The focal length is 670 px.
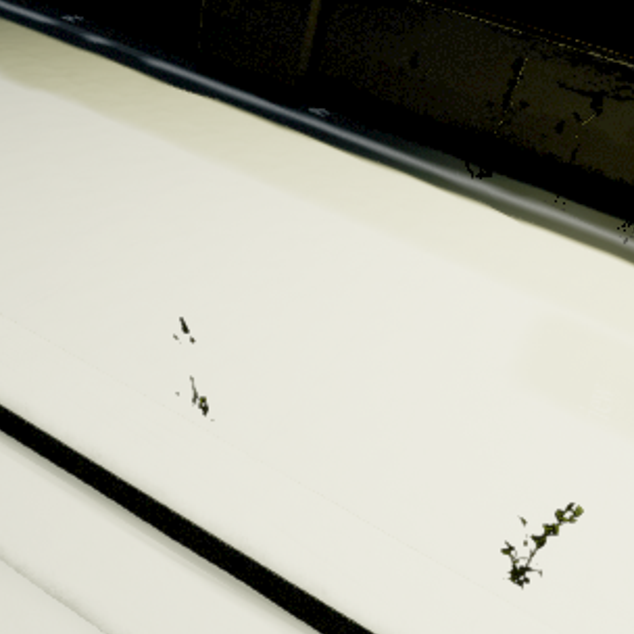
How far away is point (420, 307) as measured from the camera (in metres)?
3.60

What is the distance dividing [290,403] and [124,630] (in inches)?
44.3

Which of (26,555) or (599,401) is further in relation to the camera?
(599,401)

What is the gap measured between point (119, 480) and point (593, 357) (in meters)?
2.48

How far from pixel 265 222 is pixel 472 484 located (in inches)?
79.1

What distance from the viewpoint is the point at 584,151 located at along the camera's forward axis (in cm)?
501

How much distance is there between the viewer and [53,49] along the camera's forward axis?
18.1ft

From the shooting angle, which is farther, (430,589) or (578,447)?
(578,447)

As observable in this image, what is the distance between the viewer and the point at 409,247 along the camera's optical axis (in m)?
4.10

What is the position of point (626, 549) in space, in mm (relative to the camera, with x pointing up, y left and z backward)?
(-890, -1158, -2581)

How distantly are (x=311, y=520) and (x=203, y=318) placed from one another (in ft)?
3.98

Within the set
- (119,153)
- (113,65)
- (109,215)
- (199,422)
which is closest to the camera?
(199,422)

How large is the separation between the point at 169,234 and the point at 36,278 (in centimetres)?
80

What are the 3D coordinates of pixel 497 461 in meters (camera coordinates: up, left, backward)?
(-0.61, -0.73, -2.79)

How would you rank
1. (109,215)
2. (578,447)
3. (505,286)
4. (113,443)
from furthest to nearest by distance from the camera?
(505,286)
(109,215)
(578,447)
(113,443)

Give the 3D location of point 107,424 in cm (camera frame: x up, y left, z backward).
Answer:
(-41, 80, -242)

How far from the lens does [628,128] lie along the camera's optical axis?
4835 millimetres

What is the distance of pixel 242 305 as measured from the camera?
10.7ft

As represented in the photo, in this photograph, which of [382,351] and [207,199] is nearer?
[382,351]

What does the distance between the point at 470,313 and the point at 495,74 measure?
2.20 metres

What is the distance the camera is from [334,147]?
5077 millimetres

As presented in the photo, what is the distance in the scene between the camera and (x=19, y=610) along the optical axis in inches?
81.1

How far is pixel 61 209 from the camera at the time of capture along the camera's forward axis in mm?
3591
